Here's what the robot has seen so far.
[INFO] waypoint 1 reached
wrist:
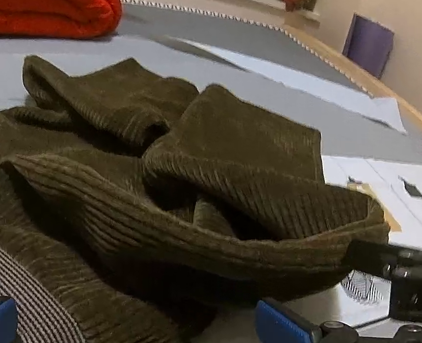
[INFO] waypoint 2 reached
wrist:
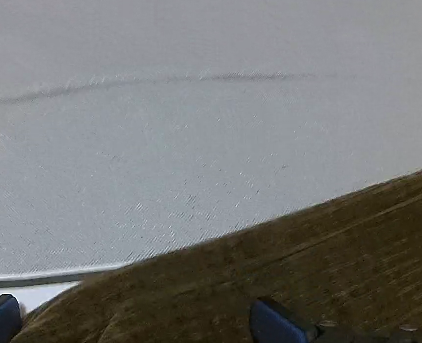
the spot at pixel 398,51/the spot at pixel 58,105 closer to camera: The spot at pixel 58,105.
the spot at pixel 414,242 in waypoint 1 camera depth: 51.1 centimetres.
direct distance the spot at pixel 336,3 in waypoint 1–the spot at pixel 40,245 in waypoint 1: 163.8 centimetres.
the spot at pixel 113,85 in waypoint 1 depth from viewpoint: 61.7 centimetres.
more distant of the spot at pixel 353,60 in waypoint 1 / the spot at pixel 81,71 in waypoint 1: The spot at pixel 353,60 in waypoint 1.
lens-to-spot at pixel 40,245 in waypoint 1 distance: 23.3 centimetres.
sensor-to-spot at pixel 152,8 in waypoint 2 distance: 35.0 centimetres.
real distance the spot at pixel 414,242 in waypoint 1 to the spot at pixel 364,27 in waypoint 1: 113.9 centimetres.
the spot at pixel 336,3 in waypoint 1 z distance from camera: 146.5 centimetres.
